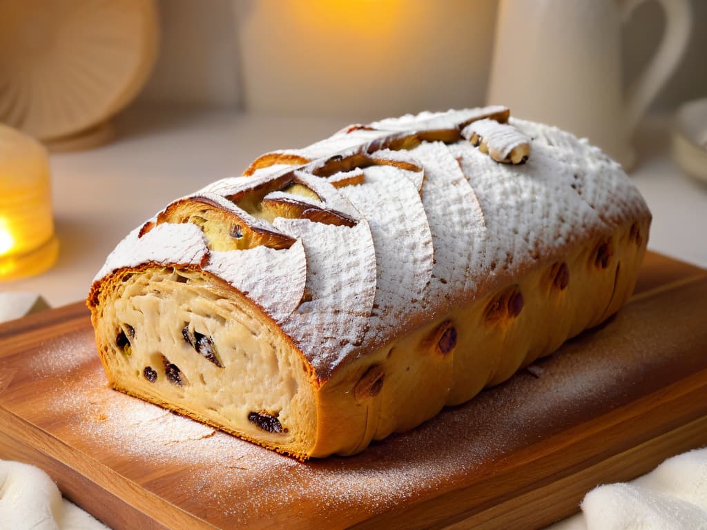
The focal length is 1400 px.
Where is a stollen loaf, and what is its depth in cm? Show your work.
Pixel: (366, 275)
Edge pixels: (99, 352), (643, 203)
Apparent size = √((643 - 99)² + (352 - 203)²) = 564 px
Real size ≈ 23.0 cm
Depth = focal length × real size / apparent size = 1400 × 23.0 / 564 = 57.1 cm
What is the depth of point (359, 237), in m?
0.55
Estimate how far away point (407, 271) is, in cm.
55.4
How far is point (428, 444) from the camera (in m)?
0.56
